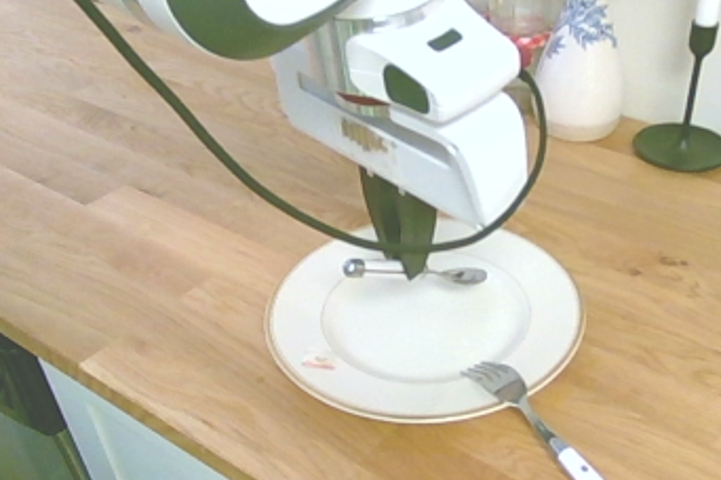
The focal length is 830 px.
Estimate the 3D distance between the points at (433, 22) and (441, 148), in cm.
6.9
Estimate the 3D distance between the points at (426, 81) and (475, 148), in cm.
4.5
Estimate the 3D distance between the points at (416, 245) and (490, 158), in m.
0.138
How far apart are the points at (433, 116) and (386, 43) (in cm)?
4.6
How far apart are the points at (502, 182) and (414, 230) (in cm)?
11.1
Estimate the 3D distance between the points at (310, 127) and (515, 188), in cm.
16.6
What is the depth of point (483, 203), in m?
0.469
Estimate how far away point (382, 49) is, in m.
0.434
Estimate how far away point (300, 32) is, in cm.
36.9
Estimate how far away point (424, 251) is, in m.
0.596
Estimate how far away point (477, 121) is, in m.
0.448
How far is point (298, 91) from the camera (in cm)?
55.2
